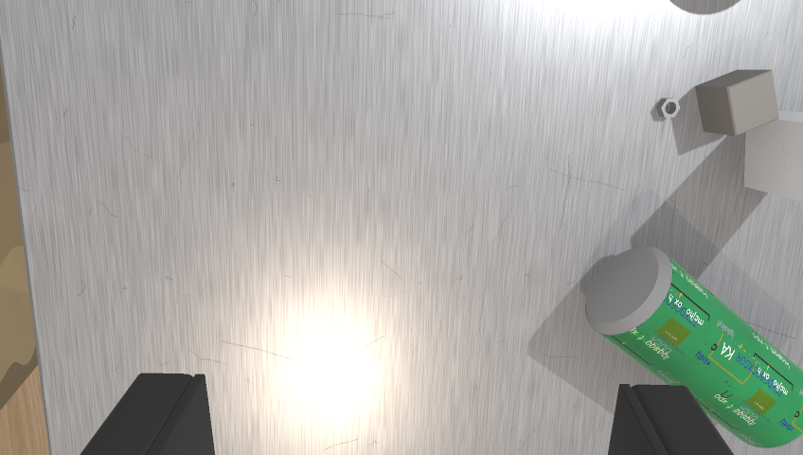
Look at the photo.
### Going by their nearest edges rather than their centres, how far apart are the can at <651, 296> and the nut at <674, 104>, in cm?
~6.8 centimeters

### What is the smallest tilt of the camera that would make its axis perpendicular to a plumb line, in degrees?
~72°

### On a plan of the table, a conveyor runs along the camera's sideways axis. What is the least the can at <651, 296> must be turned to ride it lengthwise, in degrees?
~38°

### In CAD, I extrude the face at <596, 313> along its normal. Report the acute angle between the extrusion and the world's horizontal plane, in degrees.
~0°

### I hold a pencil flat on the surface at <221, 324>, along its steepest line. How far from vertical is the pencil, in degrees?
~90°

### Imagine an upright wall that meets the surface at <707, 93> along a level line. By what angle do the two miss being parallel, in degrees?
~0°

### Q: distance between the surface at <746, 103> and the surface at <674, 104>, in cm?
~3.3 centimeters

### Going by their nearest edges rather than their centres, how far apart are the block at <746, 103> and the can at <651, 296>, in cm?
~6.7 centimeters

